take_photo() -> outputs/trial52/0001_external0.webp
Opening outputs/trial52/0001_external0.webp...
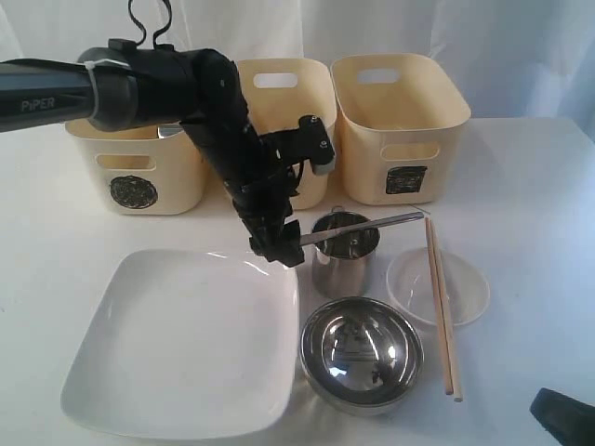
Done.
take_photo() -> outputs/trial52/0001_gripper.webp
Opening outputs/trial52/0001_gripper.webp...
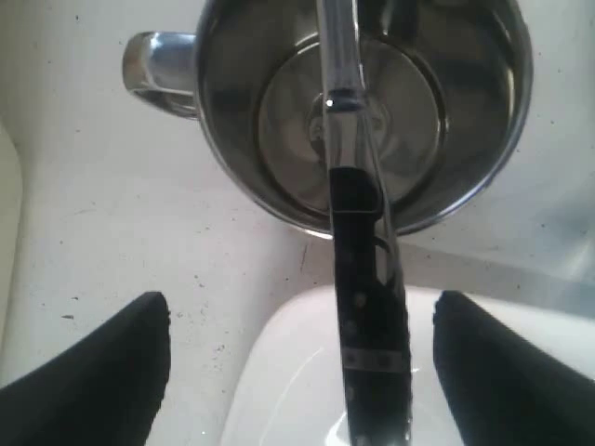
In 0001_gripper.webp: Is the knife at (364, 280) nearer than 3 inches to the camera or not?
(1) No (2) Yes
(1) No
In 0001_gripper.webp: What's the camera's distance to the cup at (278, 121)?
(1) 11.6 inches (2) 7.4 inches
(2) 7.4 inches
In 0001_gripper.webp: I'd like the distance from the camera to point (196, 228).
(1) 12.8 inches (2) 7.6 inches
(2) 7.6 inches
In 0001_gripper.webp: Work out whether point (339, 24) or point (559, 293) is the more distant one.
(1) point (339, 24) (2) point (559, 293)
(2) point (559, 293)
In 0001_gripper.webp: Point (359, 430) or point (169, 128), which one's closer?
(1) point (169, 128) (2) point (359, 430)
(2) point (359, 430)
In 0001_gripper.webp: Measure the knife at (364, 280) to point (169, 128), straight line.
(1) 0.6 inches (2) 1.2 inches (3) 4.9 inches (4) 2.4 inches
(3) 4.9 inches
